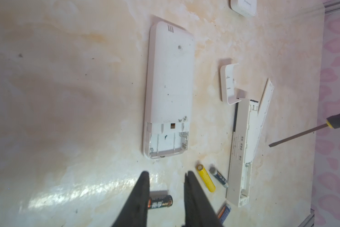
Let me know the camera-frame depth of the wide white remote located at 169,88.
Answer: approximately 15.1 centimeters
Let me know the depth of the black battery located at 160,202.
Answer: approximately 16.0 centimeters
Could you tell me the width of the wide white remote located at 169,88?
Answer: approximately 5.2 centimeters
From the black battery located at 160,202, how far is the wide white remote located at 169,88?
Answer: approximately 11.2 centimeters
